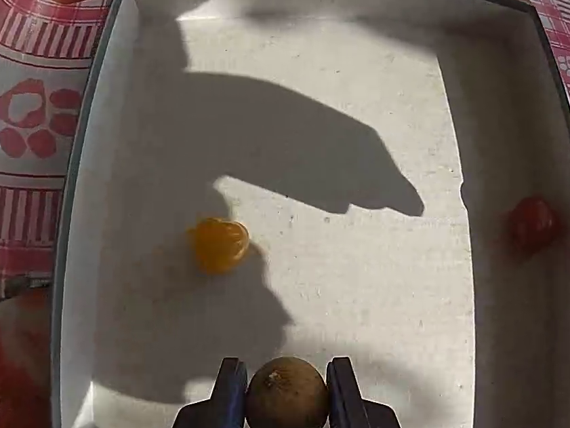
Operator: i wonder if the yellow tomato at pixel (220,244) is wider than 1 cm
Robot: Yes
Operator: Which of the two, the brown kiwi-like fruit at pixel (288,391) or the yellow tomato at pixel (220,244), is further from the camera?
Robot: The yellow tomato
Operator: What's the distance between the red tomato at pixel (533,223) and the yellow tomato at pixel (220,244)? I need it in cm. No need to be exact.
Robot: Roughly 13 cm
